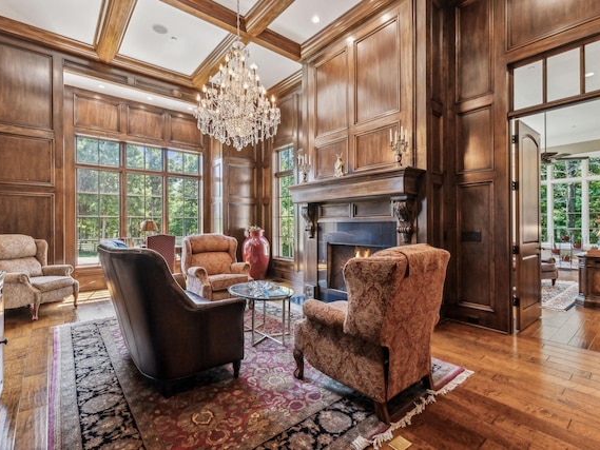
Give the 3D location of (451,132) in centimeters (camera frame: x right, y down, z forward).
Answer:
(189, -115, 380)

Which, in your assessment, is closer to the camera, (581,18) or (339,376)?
(339,376)

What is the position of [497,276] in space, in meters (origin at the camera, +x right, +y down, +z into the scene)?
(2.24, 0.59, 3.49)

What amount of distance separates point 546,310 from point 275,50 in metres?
5.58

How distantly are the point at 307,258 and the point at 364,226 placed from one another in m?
1.31

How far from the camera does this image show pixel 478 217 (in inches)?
144

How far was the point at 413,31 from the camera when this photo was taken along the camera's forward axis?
11.6 feet

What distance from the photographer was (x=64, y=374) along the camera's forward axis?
253cm

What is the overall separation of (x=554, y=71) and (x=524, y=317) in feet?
8.95

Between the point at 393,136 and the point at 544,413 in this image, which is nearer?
the point at 544,413

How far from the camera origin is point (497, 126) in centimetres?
346

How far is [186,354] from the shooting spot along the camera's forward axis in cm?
221

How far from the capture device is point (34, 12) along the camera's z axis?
4220mm

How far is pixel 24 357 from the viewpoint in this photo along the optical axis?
285 centimetres

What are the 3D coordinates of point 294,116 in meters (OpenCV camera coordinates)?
(-0.11, -2.21, 6.21)

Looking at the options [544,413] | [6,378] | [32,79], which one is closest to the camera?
[544,413]

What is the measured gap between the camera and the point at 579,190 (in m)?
8.49

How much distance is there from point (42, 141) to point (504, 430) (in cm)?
664

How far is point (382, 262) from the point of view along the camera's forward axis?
1720mm

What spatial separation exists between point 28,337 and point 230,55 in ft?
14.7

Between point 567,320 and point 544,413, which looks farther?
point 567,320

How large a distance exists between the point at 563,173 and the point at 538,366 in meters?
8.74

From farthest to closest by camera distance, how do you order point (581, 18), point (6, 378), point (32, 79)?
point (32, 79), point (581, 18), point (6, 378)
